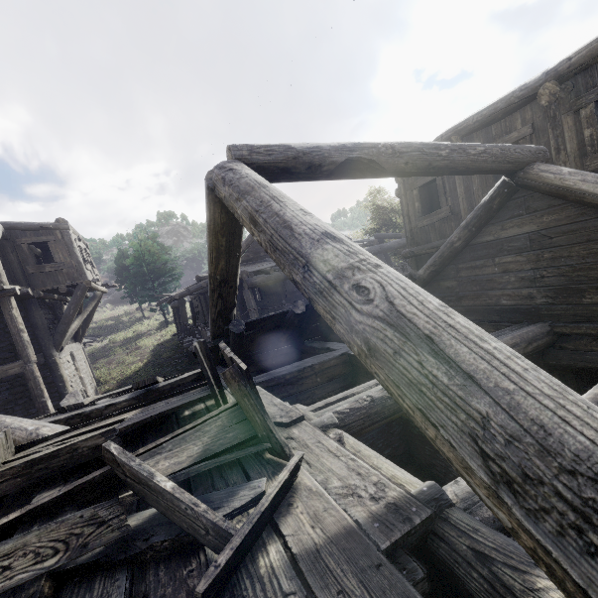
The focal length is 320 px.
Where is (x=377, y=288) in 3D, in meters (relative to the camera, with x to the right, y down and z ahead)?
(0.35, -0.05, 1.40)

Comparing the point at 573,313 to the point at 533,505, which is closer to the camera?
the point at 533,505

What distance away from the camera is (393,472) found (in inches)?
89.7

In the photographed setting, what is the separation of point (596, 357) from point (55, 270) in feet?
59.3

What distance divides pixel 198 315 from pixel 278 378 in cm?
2322

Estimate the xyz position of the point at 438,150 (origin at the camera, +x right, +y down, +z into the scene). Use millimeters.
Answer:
(1945, -2068, 4373)

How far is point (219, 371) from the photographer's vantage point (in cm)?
669

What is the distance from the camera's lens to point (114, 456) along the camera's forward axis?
2035mm

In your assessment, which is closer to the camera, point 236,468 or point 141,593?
point 141,593

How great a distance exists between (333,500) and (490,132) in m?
9.11

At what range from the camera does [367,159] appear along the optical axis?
159 inches

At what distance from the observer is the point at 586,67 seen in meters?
5.93

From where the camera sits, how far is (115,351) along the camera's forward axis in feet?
85.1

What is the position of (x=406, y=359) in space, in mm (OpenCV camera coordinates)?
(397, 224, 1166)

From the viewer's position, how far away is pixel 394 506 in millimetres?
1847

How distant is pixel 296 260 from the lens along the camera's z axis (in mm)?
1869

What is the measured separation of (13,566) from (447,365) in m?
2.27

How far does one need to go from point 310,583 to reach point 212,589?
451 millimetres

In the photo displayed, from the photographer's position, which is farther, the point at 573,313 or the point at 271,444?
the point at 573,313

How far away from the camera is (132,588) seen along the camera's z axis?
173cm

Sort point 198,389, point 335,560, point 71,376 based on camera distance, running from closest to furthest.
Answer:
point 335,560
point 198,389
point 71,376

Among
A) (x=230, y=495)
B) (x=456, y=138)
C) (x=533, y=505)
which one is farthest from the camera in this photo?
(x=456, y=138)

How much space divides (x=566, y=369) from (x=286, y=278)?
40.4 feet
